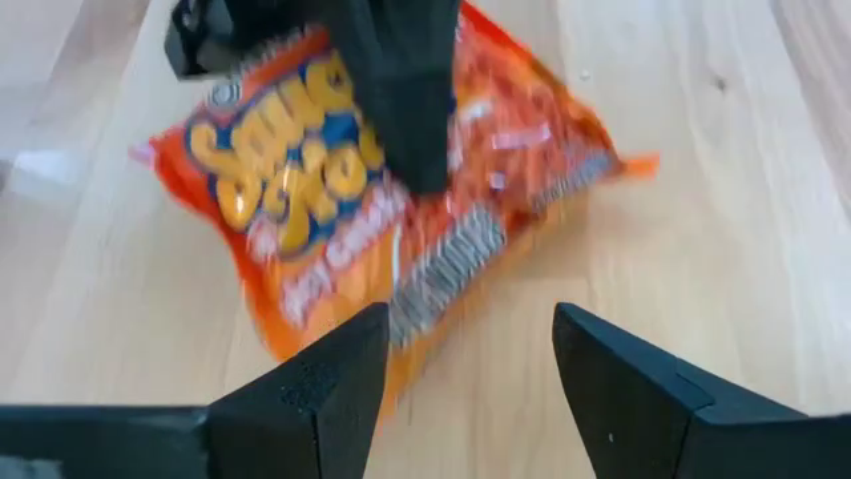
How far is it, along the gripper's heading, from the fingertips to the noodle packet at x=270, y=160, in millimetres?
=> 25mm.
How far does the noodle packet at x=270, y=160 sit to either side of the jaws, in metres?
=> 0.055m left.
